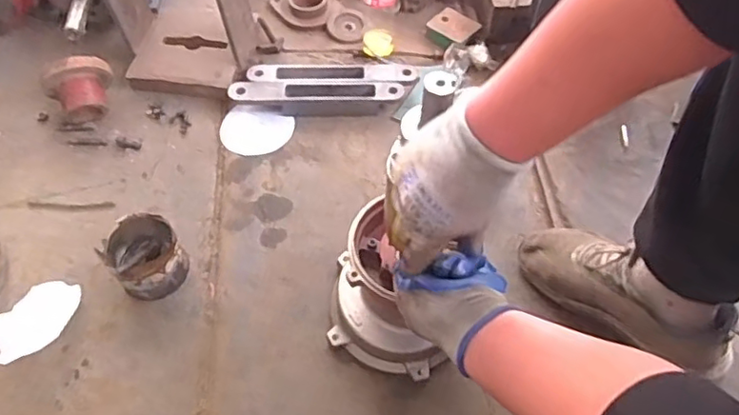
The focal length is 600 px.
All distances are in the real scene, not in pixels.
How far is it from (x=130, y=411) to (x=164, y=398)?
4.4cm

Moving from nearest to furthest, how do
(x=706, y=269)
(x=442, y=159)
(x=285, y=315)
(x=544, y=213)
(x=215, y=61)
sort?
(x=442, y=159), (x=706, y=269), (x=285, y=315), (x=544, y=213), (x=215, y=61)

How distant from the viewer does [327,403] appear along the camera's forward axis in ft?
2.56

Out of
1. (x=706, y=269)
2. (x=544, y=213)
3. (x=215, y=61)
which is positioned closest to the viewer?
(x=706, y=269)

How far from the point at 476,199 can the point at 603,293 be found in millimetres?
401

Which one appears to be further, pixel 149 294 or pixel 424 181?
pixel 149 294

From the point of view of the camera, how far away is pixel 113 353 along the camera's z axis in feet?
2.73

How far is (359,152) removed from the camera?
1029 millimetres

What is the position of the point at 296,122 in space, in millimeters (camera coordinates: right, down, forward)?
(-127, -149, 1054)

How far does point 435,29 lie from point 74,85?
656 millimetres

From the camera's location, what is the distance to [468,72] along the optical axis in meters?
1.12

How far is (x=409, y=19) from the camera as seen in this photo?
1213mm

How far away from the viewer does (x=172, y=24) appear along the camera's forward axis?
3.766ft

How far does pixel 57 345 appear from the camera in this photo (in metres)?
0.84

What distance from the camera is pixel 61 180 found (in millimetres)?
1002

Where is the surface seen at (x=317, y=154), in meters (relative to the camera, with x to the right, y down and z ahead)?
(-0.088, -0.089, 1.019)

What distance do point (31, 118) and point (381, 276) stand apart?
748 millimetres

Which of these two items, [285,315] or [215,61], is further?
[215,61]

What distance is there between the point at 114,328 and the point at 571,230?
672 mm

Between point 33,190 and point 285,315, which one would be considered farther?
point 33,190

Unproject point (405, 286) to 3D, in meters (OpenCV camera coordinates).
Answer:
(0.034, 0.076, 0.575)

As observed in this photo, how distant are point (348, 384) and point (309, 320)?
0.354 feet

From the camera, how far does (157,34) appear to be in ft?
3.73
